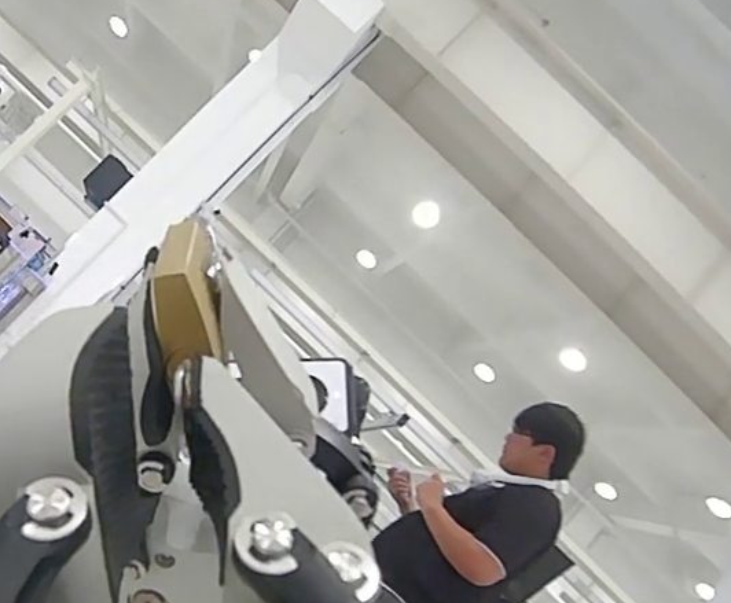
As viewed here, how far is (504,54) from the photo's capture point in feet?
14.296

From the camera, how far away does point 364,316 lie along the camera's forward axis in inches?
280.65

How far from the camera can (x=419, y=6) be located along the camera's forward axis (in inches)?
167.42

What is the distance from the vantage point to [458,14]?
14.121ft

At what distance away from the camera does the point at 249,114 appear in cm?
418.8
